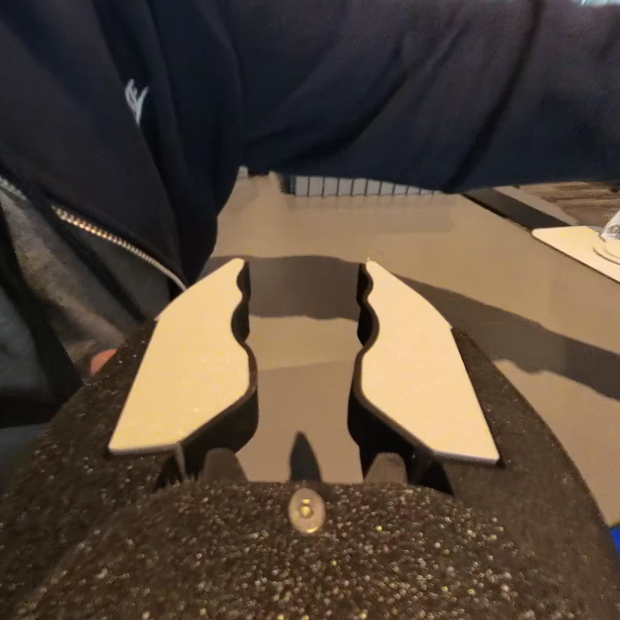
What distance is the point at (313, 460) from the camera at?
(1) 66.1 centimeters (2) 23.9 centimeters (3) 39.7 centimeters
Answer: 2
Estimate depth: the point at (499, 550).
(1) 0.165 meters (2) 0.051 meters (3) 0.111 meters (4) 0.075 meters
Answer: 2
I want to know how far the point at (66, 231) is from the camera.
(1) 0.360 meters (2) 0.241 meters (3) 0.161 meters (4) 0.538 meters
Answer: 3
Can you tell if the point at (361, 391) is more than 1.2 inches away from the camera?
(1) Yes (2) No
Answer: 1
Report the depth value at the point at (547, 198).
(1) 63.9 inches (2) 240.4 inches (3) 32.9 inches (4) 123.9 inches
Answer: 4
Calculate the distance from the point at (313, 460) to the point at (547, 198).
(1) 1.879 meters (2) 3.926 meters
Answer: 2
